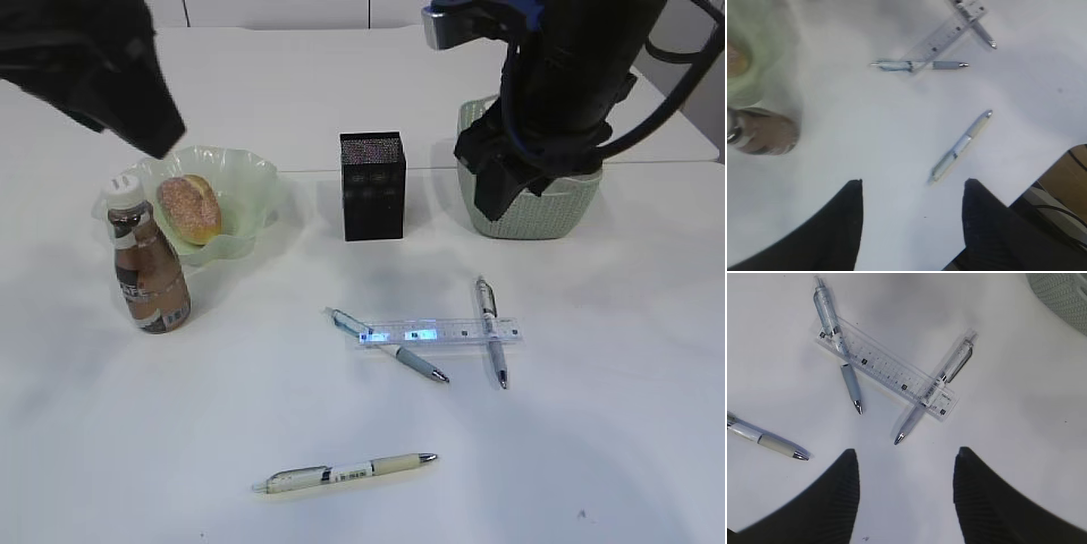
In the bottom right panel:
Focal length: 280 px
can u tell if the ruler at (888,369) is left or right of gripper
Going by the photo, left.
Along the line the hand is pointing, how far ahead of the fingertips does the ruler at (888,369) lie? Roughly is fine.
7 in or so.
